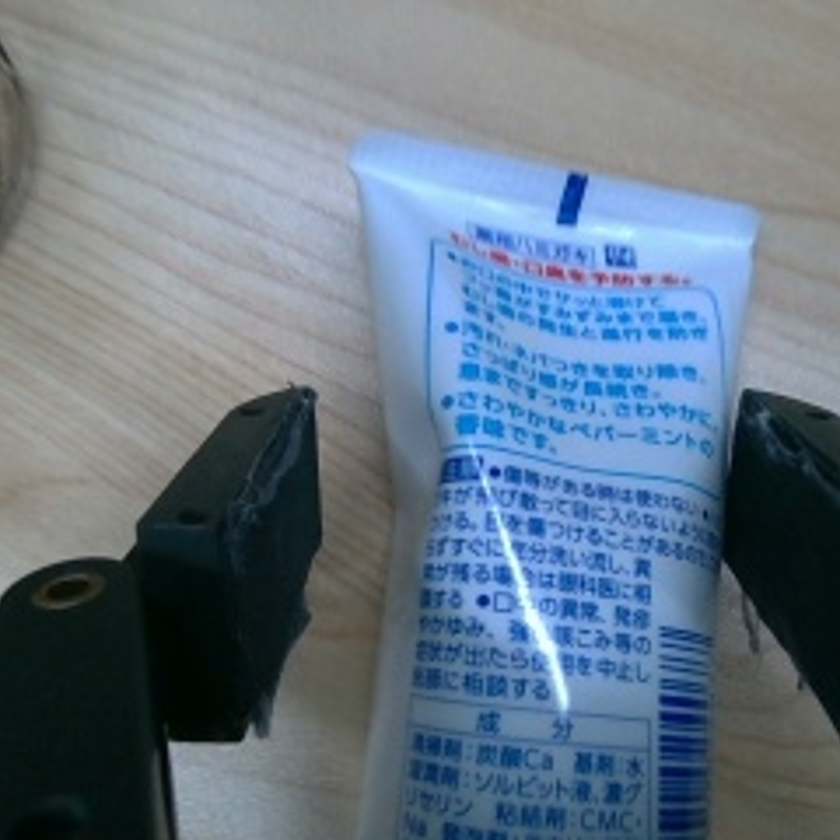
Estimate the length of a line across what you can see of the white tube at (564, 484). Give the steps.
True size ~ 4.0 cm
Edges: (397, 484), (722, 484)
Size in the image = 722 - 397 = 325 px
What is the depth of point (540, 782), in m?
0.073
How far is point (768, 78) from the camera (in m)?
0.130
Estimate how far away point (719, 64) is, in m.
0.130
